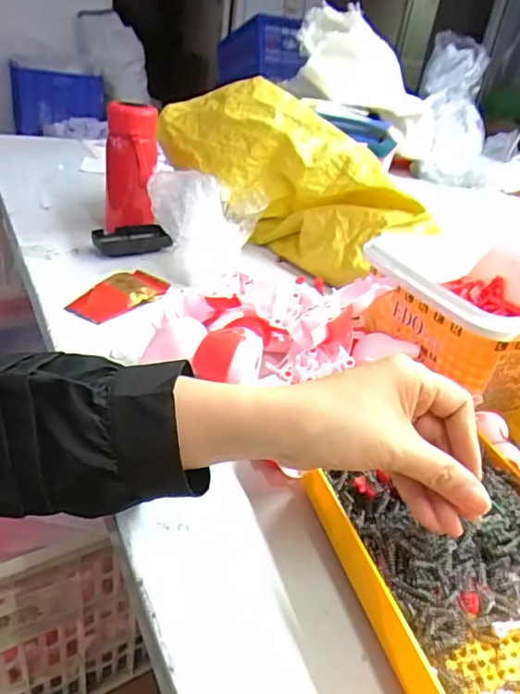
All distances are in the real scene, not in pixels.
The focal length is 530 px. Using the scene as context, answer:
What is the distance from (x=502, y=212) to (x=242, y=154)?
97.4 cm

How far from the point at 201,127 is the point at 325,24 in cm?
68.3

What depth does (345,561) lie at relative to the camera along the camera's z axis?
31.5 centimetres

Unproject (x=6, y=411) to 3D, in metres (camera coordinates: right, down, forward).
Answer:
(-0.131, 0.033, 0.276)

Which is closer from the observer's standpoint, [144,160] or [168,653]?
[168,653]

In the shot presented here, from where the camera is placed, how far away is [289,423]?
272mm

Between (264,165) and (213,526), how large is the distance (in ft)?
1.870

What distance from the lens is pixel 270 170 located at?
77.0cm

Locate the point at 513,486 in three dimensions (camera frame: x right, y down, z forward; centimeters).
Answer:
(17.8, 9.8, 37.4)

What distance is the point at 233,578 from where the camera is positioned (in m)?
0.323

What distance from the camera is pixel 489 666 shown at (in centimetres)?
28.2

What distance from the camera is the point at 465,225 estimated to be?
5.040ft

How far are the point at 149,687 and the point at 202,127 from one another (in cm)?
95.5

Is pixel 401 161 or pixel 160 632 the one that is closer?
pixel 160 632

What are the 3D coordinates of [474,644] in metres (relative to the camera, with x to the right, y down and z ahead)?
(0.117, 0.162, 0.290)

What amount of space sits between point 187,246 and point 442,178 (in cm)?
109.1

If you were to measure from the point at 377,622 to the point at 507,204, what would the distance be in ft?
4.718

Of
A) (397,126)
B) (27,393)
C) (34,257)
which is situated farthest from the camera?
(397,126)

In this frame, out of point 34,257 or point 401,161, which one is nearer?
point 34,257

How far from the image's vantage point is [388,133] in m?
1.422

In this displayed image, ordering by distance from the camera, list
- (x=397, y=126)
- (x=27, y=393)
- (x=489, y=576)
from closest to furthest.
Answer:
(x=27, y=393) < (x=489, y=576) < (x=397, y=126)

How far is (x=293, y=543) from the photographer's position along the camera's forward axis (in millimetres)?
354

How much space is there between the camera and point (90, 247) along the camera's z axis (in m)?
0.749
